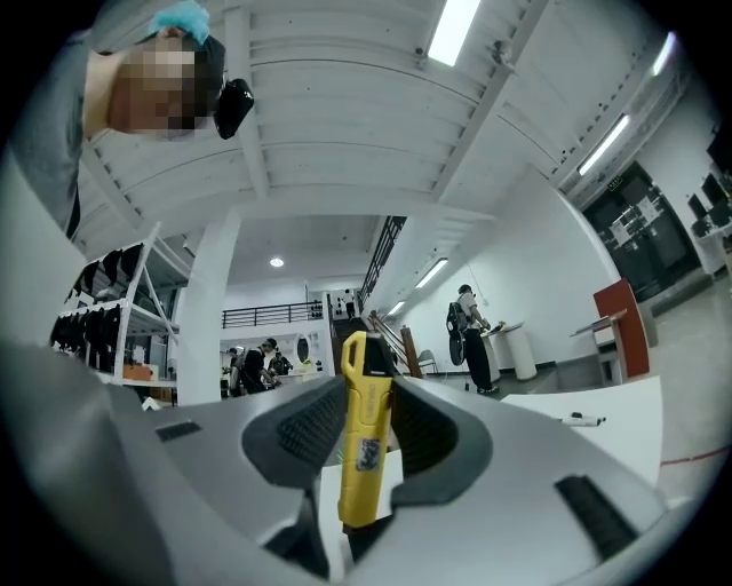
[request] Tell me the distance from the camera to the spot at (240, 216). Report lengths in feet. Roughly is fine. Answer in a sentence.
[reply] It's about 5 feet away.
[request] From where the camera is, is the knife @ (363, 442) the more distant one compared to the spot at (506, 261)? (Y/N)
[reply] N
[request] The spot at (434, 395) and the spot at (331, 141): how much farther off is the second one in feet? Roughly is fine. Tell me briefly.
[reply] Around 4 feet deeper.
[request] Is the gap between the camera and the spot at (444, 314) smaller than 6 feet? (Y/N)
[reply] N
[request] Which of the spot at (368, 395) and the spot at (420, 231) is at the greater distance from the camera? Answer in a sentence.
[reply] It's the spot at (420, 231).
